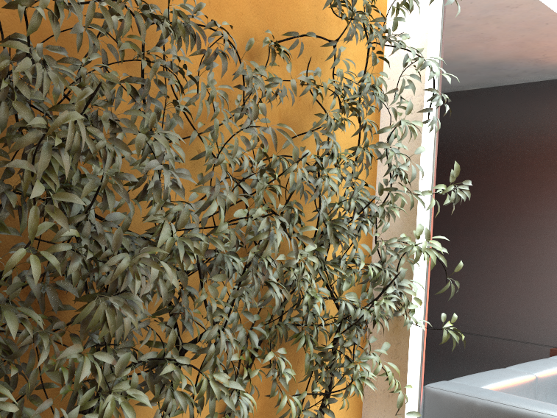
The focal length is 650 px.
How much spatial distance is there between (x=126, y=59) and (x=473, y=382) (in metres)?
2.66

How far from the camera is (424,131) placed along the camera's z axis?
127 inches

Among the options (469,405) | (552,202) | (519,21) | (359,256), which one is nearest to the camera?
(359,256)

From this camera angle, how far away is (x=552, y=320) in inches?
229

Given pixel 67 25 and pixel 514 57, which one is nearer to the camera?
pixel 67 25

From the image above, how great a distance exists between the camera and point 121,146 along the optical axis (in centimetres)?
180

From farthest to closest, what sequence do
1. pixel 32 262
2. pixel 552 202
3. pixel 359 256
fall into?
pixel 552 202 > pixel 359 256 > pixel 32 262

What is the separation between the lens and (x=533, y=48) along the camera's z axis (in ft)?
16.8

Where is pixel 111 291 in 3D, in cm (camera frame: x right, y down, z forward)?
(-43, 21, 165)

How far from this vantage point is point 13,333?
1483 millimetres

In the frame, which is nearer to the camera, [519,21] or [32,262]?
[32,262]

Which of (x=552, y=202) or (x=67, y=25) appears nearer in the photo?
(x=67, y=25)

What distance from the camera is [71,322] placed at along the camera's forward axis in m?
1.87

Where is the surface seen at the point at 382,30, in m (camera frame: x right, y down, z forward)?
(0.43, -0.74, 2.76)

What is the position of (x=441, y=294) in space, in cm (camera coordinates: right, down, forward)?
(164, 86, 658)

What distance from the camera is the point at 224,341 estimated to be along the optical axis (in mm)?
2089

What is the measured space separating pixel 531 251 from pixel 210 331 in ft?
15.3

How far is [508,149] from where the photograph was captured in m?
6.23

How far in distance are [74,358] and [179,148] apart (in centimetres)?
74

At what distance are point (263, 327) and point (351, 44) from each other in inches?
56.1

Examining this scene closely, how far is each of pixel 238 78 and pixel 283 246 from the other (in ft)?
2.44

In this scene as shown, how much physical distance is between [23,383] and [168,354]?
46 centimetres

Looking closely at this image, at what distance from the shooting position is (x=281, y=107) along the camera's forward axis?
2.84m
